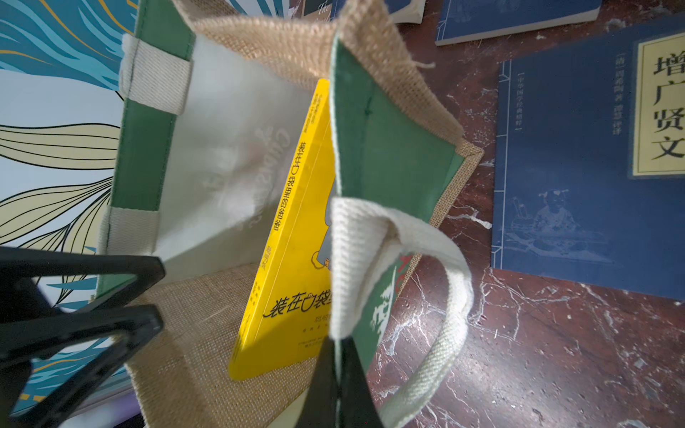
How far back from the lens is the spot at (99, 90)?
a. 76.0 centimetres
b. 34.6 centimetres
b.
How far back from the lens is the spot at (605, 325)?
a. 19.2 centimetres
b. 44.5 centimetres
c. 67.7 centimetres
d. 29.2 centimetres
a.
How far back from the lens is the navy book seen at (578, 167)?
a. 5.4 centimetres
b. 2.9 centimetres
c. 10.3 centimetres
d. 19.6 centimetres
d.
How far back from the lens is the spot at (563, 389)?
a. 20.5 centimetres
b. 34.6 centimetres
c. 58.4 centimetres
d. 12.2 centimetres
a.
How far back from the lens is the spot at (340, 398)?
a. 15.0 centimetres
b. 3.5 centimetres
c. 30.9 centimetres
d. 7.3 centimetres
d.
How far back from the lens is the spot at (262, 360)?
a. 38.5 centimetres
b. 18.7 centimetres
b.
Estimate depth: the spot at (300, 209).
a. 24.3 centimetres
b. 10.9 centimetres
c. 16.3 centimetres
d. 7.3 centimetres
c.
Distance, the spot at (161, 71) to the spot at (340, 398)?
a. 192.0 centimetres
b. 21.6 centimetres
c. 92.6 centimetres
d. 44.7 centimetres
b.
